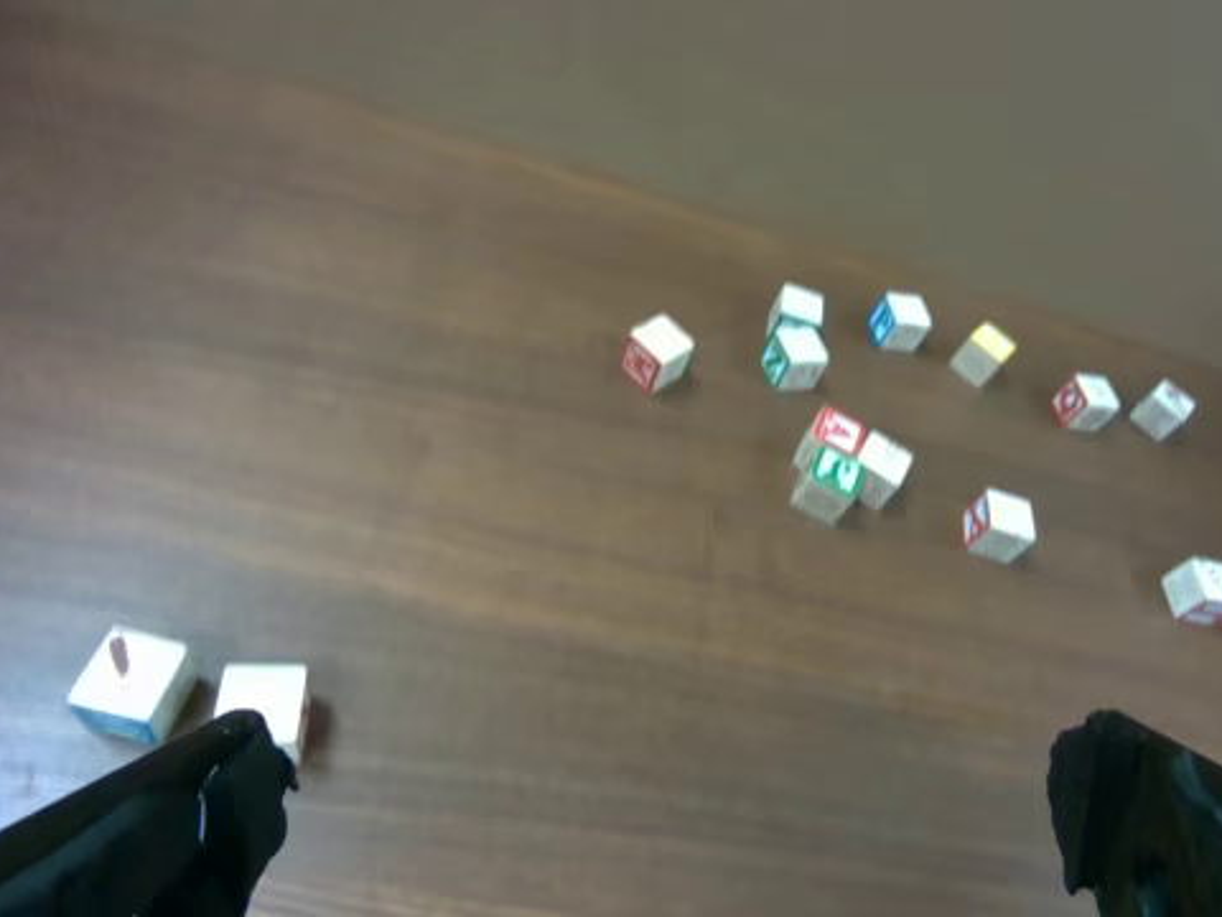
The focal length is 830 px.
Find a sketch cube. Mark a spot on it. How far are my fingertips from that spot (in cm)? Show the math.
Where the fingertips would meet: pixel (675, 753), depth ≈ 9.5 cm
Sketch cube: pixel (1085, 398), depth ≈ 60.0 cm
Ahead = object depth - fingertip depth = 60.0 - 9.5 = 50.5 cm
Right of the fingertips ≈ 29.4 cm
Down from the fingertips ≈ -7.9 cm
Straight-line distance = sqrt(ahead^2 + right^2 + down^2) = sqrt(50.5^2 + 29.4^2 + (-7.9)^2) = 59.0 cm
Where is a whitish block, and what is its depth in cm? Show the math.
Location: (136, 678)
Edges: (109, 732), (157, 637)
Apparent span = sqrt((157 - 109)^2 + (732 - 637)^2) = 106 px
True span ≈ 3.9 cm
Distance = focal length * true span / apparent span = 830 * 3.9 / 106 = 30.5 cm
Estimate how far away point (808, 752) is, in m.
0.404
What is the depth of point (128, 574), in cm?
36.1
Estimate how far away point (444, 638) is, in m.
0.385
